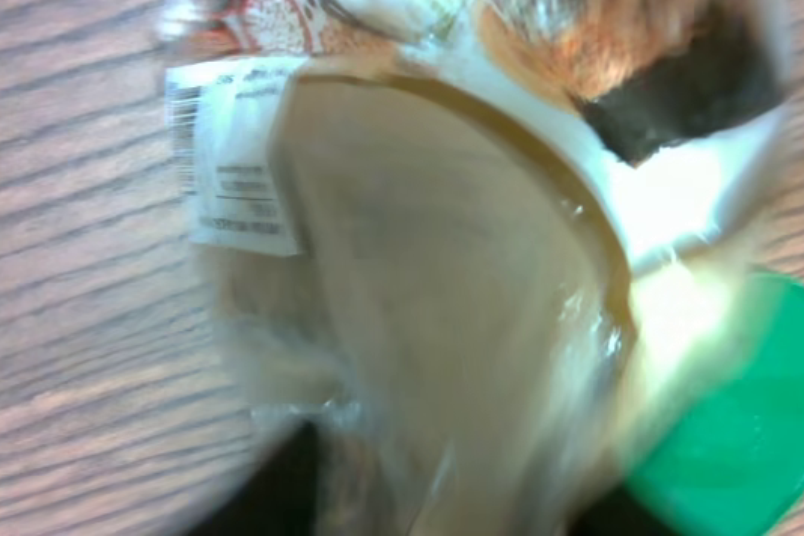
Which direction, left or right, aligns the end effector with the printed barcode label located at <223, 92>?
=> left
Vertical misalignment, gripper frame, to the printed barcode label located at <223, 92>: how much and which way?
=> 5.8 cm up
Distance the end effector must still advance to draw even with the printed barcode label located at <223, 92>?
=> 7.3 cm
